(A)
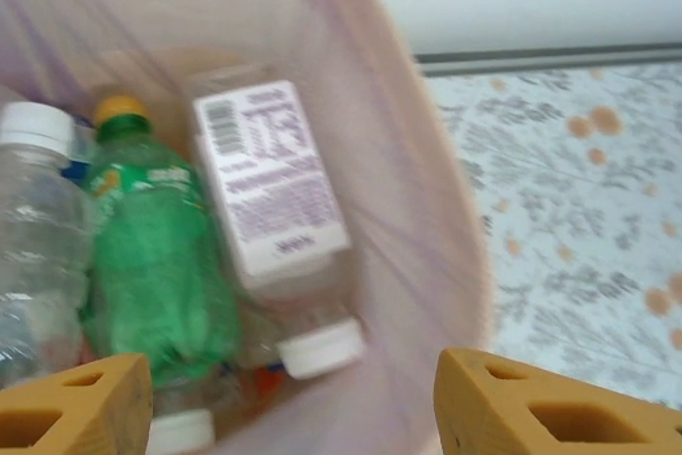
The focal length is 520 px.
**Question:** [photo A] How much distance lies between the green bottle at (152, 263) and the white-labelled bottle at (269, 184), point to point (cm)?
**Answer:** Roughly 6.6 centimeters

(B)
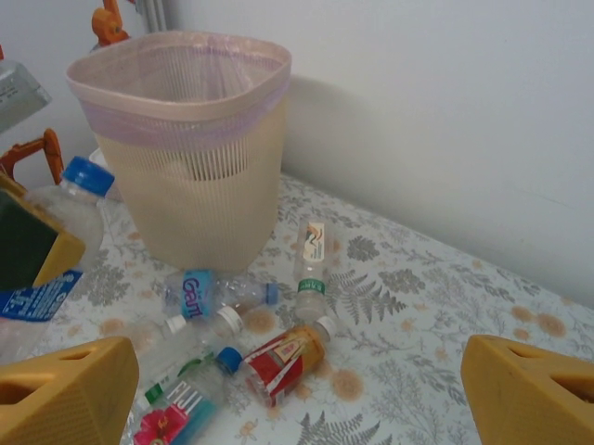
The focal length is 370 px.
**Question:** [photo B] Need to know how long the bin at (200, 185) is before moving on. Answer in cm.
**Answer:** Roughly 36.4 centimeters

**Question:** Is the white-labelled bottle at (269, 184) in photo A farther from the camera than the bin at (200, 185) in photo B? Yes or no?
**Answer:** No

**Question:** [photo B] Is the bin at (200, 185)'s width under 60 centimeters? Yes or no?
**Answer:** Yes

